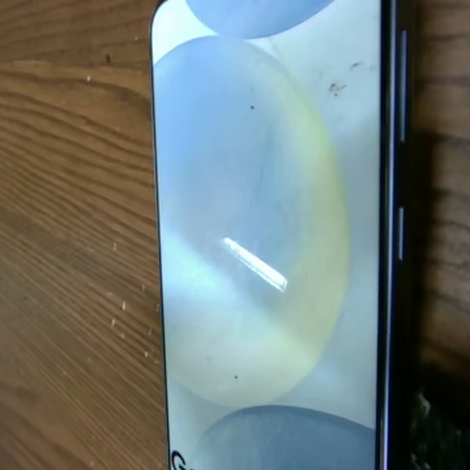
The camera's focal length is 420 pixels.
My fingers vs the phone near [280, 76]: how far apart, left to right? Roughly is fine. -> right 2 cm
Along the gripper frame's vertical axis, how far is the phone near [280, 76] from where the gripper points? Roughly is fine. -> up 6 cm
